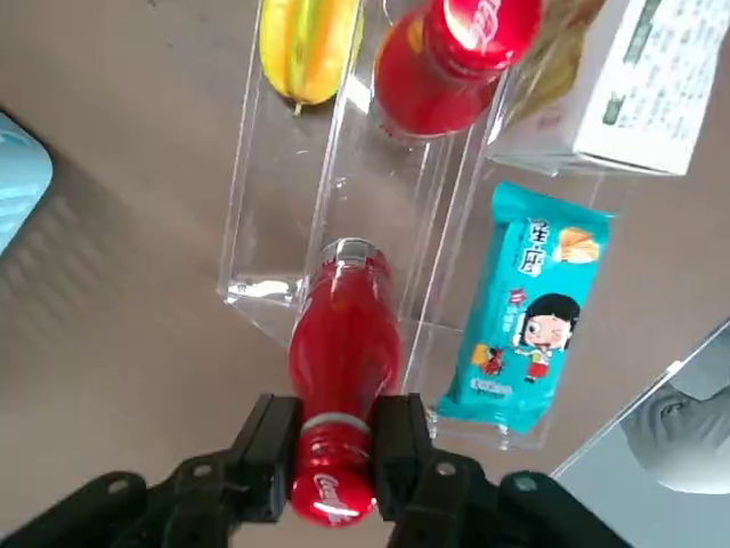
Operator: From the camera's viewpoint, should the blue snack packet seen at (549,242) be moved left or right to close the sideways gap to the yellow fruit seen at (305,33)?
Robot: left
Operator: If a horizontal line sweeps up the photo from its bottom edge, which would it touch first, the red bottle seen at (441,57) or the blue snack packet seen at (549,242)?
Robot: the blue snack packet
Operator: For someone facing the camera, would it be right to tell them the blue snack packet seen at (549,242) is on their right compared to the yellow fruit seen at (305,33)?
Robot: no
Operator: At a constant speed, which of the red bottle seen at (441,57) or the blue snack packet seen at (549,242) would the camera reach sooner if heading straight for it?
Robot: the red bottle
